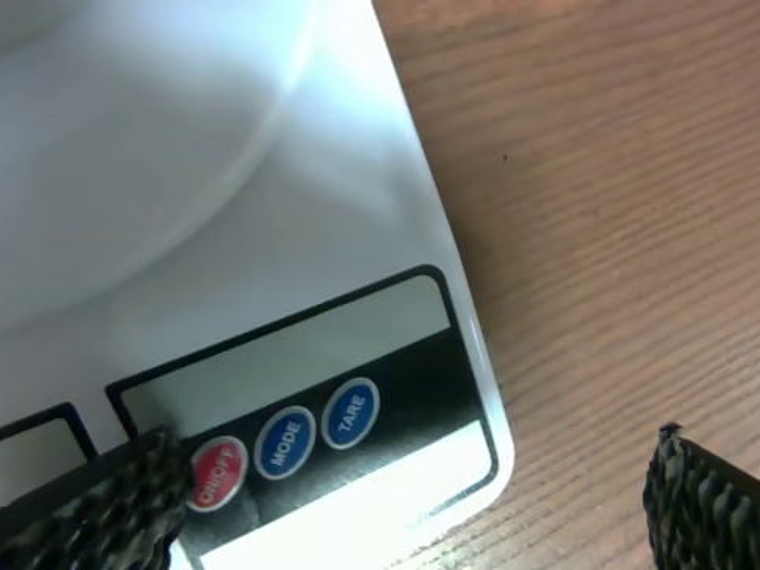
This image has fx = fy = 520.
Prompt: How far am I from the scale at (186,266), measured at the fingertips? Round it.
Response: 2 inches

